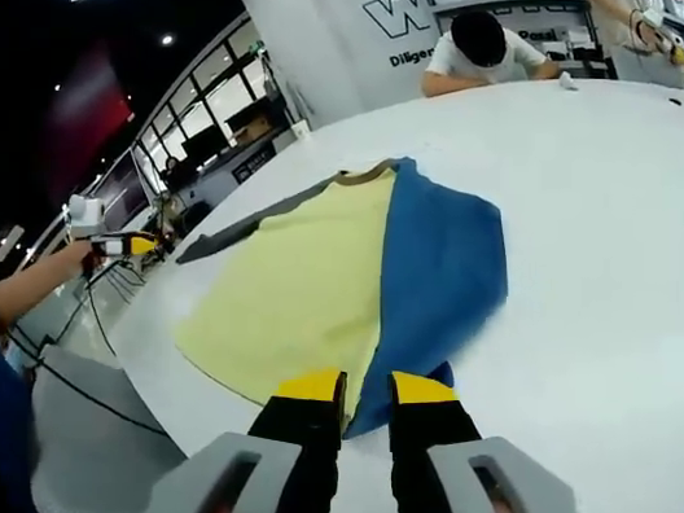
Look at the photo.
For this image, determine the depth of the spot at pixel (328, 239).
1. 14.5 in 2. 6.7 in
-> 1.
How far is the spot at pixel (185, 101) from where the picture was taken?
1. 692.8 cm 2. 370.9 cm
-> 2.
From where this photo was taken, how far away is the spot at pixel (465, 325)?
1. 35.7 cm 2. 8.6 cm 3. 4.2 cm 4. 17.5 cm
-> 4.
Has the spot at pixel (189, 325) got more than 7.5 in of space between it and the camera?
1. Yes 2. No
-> 1.
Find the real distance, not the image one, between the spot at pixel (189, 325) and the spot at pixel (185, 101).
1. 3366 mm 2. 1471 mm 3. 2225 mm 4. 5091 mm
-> 4.
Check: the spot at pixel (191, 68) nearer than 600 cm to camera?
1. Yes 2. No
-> 1.
